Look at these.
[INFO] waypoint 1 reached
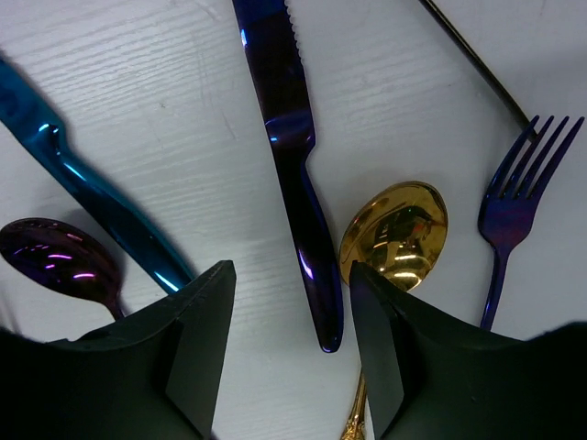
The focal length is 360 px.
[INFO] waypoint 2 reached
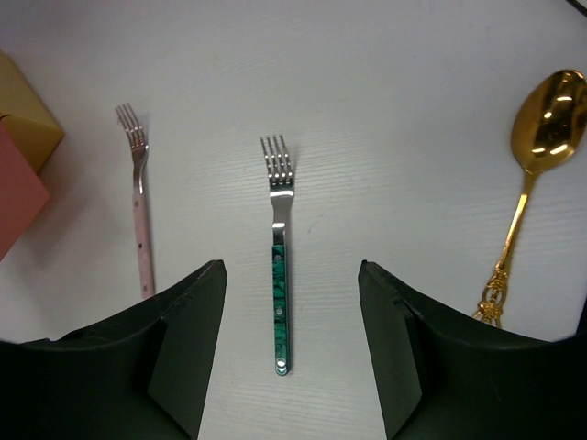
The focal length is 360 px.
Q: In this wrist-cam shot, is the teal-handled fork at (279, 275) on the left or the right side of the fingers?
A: Left, that's it.
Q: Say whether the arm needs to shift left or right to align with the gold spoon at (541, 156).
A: Easy: right.
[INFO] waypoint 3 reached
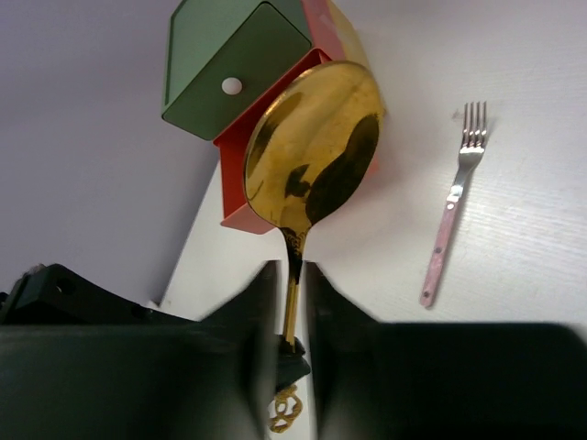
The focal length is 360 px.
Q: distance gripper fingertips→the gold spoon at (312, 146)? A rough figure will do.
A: 5 centimeters.
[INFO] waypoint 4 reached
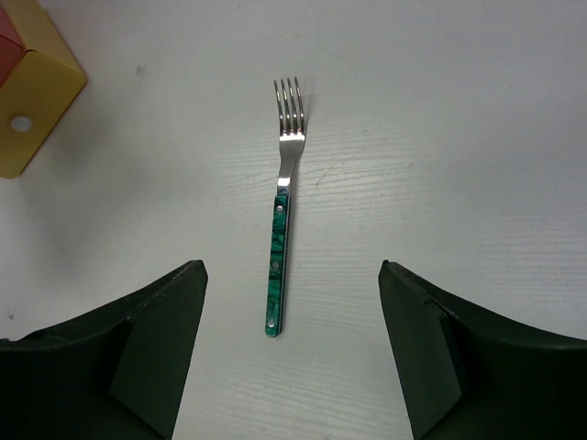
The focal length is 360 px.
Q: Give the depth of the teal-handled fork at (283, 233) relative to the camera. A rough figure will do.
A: Around 29 centimeters.
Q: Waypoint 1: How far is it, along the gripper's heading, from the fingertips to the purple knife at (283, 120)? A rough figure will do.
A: The purple knife at (283, 120): 4 centimeters.
